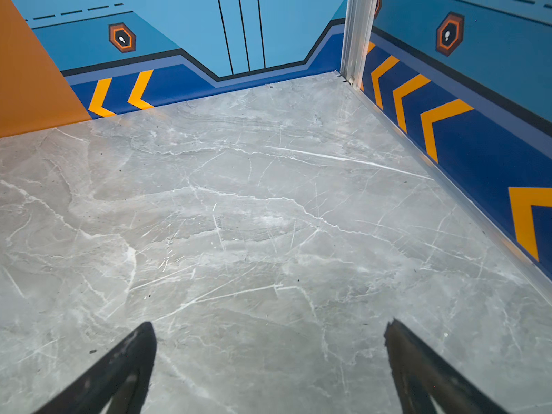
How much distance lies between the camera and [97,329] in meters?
0.218

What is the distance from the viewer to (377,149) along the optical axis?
0.340 metres

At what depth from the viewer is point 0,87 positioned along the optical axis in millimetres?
429

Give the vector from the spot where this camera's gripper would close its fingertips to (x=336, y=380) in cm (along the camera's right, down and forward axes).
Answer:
(5.0, 7.7, 8.7)

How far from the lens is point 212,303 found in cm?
22.5

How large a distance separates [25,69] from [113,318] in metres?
0.505

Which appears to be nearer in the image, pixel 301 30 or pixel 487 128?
pixel 487 128

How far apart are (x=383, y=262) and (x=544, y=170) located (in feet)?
0.636

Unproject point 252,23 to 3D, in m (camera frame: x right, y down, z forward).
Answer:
(-0.048, -0.340, 0.448)

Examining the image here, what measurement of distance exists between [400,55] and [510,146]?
230 mm

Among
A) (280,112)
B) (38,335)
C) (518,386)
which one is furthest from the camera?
(280,112)

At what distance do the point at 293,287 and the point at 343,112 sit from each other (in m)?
0.307

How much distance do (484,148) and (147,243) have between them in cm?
43.4

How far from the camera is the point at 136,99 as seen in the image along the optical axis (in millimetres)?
497

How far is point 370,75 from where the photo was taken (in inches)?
19.69

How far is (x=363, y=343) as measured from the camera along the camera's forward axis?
0.197 m

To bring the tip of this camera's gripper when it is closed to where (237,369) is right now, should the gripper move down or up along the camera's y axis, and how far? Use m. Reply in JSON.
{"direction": "down", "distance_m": 0.076}

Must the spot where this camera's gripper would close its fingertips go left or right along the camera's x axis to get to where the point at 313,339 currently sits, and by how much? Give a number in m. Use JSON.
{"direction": "right", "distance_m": 0.035}

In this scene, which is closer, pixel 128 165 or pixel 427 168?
pixel 427 168

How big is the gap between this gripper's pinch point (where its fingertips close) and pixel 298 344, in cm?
12.2

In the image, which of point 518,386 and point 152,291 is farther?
point 152,291

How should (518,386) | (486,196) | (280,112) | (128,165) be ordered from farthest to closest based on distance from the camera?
(280,112), (128,165), (486,196), (518,386)

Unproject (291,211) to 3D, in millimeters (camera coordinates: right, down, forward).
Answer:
(18, 5, 284)

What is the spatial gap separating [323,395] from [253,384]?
54 mm

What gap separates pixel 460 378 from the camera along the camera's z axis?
6.7 centimetres

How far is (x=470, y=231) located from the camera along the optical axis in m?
0.250

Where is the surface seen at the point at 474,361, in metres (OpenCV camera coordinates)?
(0.153, 0.111, 0.184)
